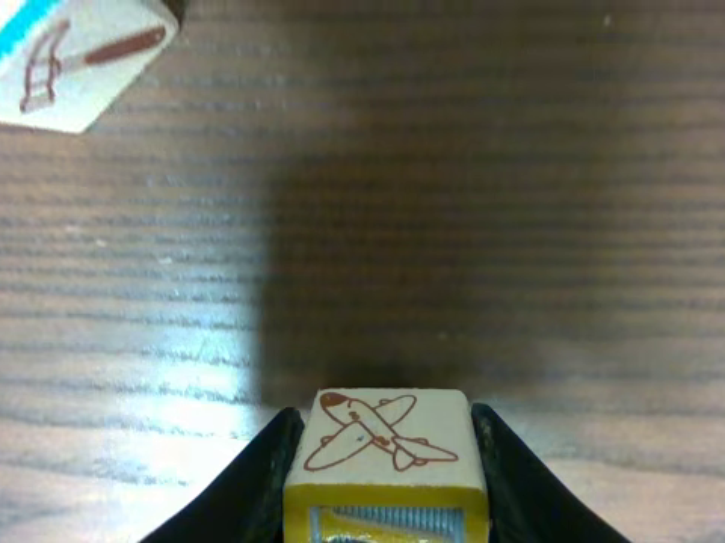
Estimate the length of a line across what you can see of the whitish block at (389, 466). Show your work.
Actual size ≈ 2.9 cm
Endpoints: (293, 466), (481, 466)
Size in pixels = 481 − 293 = 188 px
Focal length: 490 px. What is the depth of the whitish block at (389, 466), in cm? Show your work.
Distance from the camera = focal length × actual size ÷ size in pixels = 490 × 2.9 ÷ 188 = 7.6 cm
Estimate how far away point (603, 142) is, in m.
0.097
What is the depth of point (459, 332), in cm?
10.4
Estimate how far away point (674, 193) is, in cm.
9.9
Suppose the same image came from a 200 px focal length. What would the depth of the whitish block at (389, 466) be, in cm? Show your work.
Distance from the camera = focal length × actual size ÷ size in pixels = 200 × 2.9 ÷ 188 = 3.1 cm
